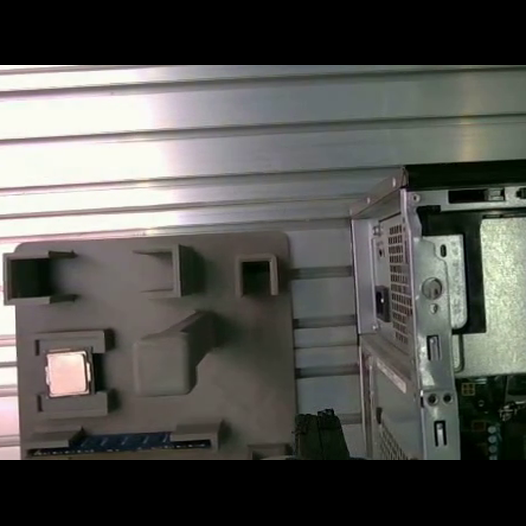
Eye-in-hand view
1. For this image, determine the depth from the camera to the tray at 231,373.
37.8 cm, roughly.
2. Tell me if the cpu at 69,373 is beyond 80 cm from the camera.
no
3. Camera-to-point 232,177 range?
Close to 38.5 cm.
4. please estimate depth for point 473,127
I'd estimate 37.8 cm.
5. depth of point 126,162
38.8 cm.
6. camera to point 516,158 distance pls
Roughly 37.6 cm.
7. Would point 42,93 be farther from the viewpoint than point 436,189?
yes
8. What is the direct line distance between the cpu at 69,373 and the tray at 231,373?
approx 12.4 cm
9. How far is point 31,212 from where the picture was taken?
That's 39.1 cm.
